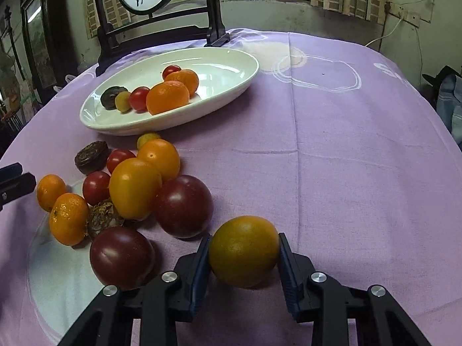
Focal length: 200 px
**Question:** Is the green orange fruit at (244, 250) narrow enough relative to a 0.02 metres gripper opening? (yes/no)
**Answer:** no

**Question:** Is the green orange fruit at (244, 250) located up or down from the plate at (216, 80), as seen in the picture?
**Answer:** down

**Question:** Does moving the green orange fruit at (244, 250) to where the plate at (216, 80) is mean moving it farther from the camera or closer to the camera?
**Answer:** farther

